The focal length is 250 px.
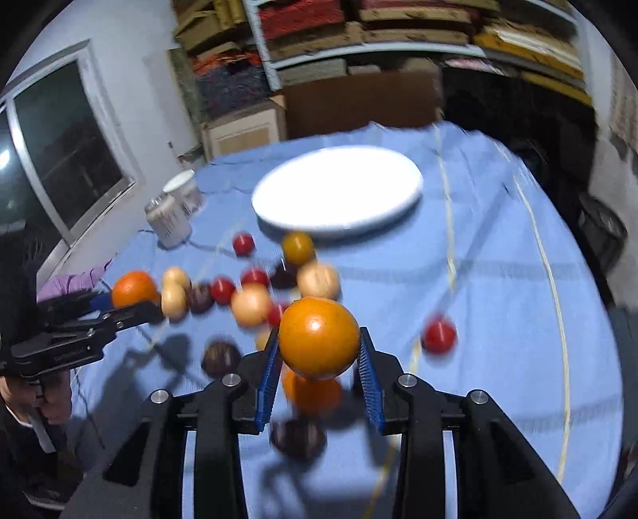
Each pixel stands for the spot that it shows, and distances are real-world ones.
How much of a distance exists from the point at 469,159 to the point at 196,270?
1.736 ft

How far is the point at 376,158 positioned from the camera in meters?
0.397

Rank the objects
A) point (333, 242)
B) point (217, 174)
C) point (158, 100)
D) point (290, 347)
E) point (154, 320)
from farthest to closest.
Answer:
point (158, 100) → point (217, 174) → point (333, 242) → point (154, 320) → point (290, 347)

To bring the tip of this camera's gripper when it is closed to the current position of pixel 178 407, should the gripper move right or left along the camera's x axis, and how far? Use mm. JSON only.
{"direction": "left", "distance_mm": 47}

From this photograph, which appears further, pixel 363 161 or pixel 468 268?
pixel 363 161

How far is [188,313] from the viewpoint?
0.898 ft

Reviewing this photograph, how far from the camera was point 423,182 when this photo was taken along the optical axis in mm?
356

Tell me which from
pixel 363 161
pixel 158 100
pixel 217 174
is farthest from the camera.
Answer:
pixel 158 100

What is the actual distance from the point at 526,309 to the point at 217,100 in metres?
1.888

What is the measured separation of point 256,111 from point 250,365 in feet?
5.011

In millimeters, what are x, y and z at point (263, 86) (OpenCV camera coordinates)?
(-351, -1141, 1163)

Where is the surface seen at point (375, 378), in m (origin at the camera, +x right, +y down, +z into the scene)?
(0.019, 0.036, 0.077)

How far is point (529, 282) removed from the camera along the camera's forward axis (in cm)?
19.2

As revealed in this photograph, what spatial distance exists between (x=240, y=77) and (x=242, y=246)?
1.526 metres

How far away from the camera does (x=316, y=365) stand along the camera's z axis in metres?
0.096

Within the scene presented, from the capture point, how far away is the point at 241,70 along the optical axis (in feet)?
3.628

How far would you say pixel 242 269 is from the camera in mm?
304

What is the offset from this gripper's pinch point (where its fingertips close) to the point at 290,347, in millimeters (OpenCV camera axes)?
(-14, -5, -30)

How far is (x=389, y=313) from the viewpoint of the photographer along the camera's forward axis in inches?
8.54

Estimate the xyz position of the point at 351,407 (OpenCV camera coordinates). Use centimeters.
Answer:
(2.4, 10.5, 16.8)

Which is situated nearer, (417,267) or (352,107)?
(417,267)

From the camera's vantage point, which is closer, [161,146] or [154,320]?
[154,320]

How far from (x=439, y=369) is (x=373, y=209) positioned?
0.223 m

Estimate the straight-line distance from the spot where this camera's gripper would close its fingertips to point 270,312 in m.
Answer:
0.100

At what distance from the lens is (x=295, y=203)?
37.6 cm

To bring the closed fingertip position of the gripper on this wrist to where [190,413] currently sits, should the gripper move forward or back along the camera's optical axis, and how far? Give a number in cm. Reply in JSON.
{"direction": "back", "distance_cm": 6.9}

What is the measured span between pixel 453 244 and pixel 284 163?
0.436m
